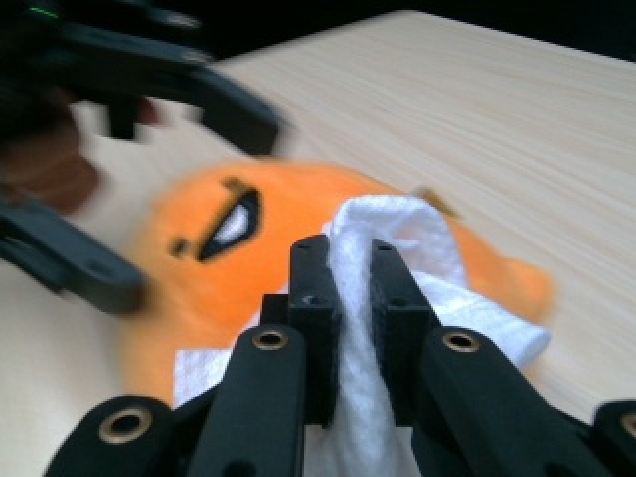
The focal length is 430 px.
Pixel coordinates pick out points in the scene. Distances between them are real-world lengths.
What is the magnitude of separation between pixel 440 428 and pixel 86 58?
0.162 m

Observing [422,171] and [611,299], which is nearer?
[611,299]

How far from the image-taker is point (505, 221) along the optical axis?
0.271 metres

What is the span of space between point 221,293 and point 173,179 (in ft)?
0.806

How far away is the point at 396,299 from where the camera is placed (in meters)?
0.078

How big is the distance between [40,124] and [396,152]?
24.8cm

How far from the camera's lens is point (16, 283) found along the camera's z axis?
9.84 inches

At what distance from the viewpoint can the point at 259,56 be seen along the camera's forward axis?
529 mm

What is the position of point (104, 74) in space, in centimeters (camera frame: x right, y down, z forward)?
(-7.9, -6.1, 15.5)

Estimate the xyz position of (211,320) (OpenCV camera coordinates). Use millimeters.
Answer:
(-27, 21, 106)

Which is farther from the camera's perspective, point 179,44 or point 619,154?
point 619,154

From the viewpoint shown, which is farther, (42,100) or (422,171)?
(422,171)

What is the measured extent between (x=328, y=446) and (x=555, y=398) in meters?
0.148

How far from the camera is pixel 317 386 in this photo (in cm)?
7.6

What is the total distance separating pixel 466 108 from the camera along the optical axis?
38.9 centimetres

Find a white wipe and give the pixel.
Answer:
(392, 239)

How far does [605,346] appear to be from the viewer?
0.202 metres

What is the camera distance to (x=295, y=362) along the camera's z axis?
0.209ft

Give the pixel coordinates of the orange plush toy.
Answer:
[273,269]
